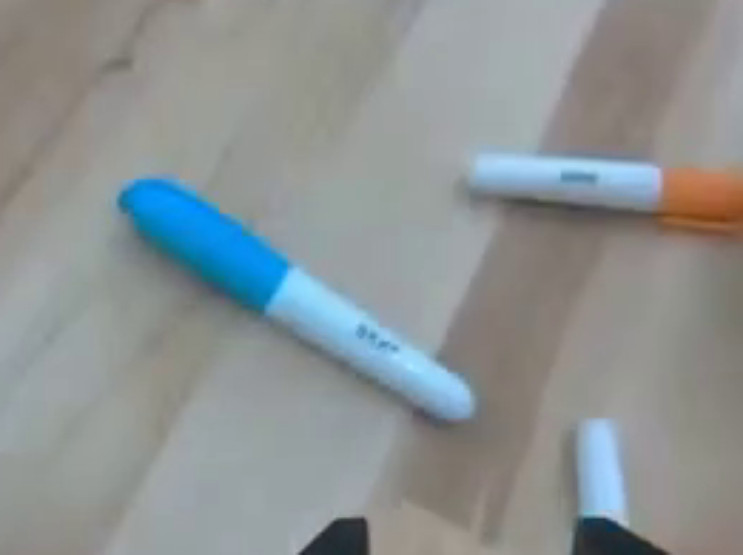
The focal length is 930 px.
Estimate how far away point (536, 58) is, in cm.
25.0
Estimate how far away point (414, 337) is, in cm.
21.4
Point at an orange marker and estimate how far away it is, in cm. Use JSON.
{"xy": [704, 200], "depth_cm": 24.1}
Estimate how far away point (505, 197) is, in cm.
23.3
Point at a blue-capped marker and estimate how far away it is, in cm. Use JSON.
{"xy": [197, 237], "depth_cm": 19.5}
